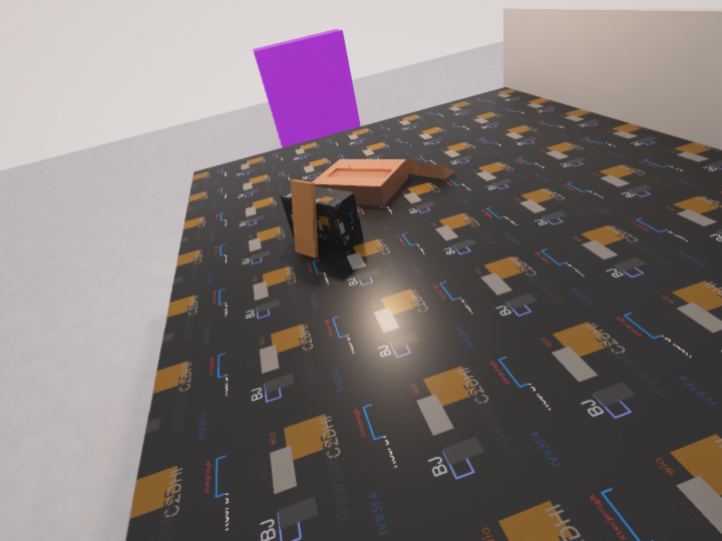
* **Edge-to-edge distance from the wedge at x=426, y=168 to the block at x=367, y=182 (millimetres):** 18 mm
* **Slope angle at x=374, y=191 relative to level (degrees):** 89 degrees
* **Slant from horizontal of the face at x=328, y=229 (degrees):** 90 degrees
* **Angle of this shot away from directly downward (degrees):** 56 degrees
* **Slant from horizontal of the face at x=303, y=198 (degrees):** 73 degrees
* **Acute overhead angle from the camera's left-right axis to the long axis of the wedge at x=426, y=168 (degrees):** 43 degrees
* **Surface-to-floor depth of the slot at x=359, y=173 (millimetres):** 5 mm
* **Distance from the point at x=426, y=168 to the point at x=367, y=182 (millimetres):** 150 mm
